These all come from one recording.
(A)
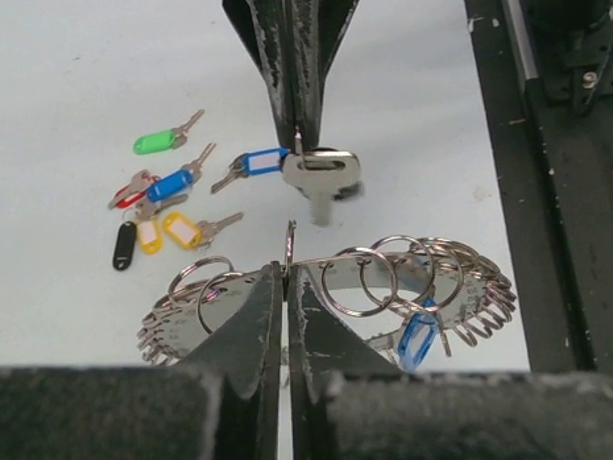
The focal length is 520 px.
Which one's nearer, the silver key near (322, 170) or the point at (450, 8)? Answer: The silver key near (322, 170), it seems.
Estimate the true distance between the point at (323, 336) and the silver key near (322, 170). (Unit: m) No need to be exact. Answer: Best guess: 0.08 meters.
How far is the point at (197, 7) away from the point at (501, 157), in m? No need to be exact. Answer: 0.40 meters or so.
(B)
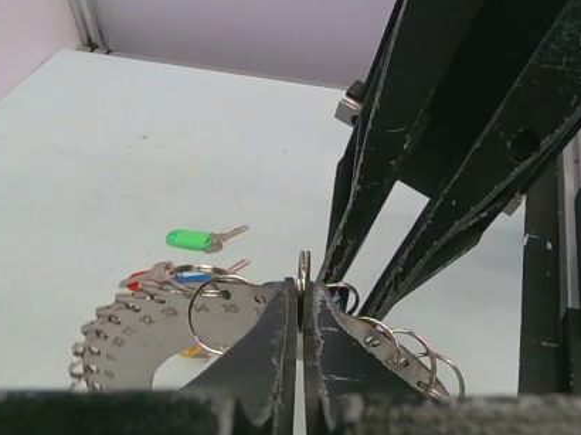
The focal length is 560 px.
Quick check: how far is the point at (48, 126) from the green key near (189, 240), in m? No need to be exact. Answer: ~0.29 meters
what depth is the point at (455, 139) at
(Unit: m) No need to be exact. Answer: Approximately 0.17 meters.
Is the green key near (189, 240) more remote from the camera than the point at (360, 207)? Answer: yep
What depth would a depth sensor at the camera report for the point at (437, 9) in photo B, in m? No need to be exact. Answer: Approximately 0.15 meters.
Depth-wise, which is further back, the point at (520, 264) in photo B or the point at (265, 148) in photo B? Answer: the point at (265, 148) in photo B
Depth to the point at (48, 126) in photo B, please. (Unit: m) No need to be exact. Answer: That's 0.72 meters.
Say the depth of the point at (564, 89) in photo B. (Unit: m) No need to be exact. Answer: About 0.14 meters.
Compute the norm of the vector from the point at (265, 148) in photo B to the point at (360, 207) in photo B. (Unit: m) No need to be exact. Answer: Estimated: 0.52 meters.
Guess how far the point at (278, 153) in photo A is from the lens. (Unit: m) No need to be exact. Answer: About 0.48 meters.
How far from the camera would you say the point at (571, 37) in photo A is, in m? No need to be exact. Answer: The depth is 0.46 meters.
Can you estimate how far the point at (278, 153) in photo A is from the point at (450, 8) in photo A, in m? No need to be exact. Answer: I'd say 0.24 meters.
